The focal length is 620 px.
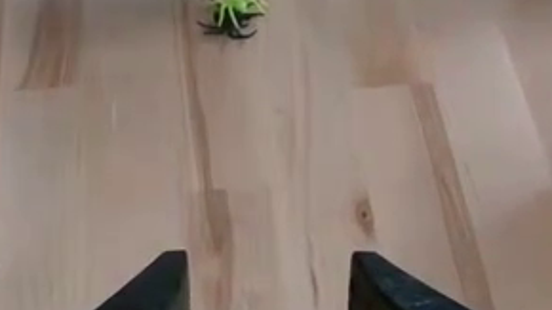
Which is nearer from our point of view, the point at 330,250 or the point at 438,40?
the point at 330,250

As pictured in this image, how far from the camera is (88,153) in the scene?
0.29m

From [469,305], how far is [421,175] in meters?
0.06

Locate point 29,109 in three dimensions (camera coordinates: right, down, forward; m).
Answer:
(-0.123, -0.023, 0.301)

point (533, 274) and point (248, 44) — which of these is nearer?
point (533, 274)

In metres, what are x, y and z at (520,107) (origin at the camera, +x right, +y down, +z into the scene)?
(0.120, -0.023, 0.317)

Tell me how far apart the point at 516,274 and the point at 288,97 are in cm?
13.2

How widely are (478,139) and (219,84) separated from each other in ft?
0.42

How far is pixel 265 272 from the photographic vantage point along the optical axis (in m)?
0.27

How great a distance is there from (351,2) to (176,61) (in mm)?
100

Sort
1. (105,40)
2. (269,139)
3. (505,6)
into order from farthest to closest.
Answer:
(505,6) → (105,40) → (269,139)

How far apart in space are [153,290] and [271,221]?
0.20 m

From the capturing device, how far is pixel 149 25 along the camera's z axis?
0.33 meters

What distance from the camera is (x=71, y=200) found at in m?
0.28

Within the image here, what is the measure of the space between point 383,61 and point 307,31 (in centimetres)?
4.2

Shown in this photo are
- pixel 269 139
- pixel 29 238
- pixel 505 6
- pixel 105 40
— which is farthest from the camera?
pixel 505 6

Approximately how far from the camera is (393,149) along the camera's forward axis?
11.92 inches

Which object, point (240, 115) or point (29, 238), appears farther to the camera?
point (240, 115)

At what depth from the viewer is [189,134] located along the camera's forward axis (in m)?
0.30

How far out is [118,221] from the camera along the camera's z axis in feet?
0.91

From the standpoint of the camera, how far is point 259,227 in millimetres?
281

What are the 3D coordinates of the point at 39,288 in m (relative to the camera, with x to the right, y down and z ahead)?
(-0.104, 0.058, 0.262)

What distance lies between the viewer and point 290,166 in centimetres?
29.5
